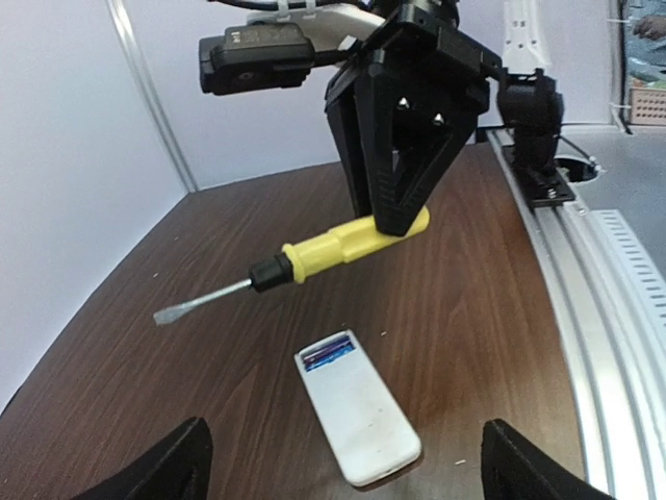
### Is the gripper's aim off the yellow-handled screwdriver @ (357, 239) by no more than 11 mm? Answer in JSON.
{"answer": false}

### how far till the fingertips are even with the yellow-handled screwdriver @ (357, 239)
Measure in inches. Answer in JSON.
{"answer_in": 3.7}

